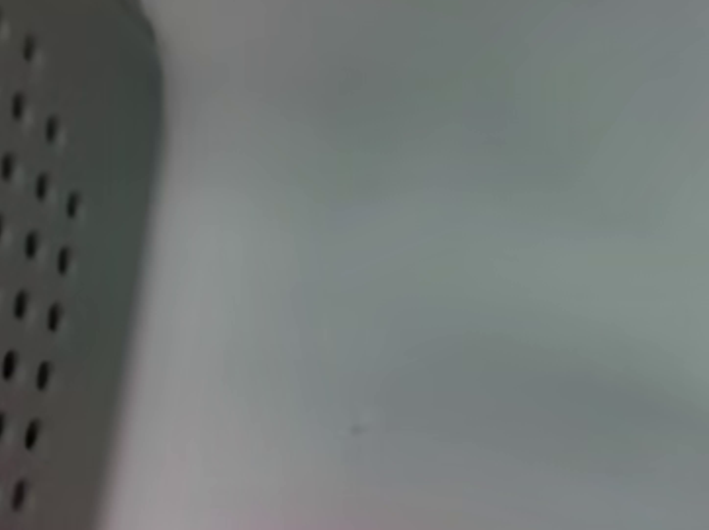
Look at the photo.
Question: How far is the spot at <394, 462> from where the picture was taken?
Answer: 0.229 m.

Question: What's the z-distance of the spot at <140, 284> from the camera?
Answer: 0.244 m.

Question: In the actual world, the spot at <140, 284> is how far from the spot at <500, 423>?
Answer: 0.078 m.

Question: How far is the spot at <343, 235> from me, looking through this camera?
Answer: 0.243 m.

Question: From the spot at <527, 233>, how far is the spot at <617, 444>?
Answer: 0.045 m.

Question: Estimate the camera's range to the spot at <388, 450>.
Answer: 0.230 m.

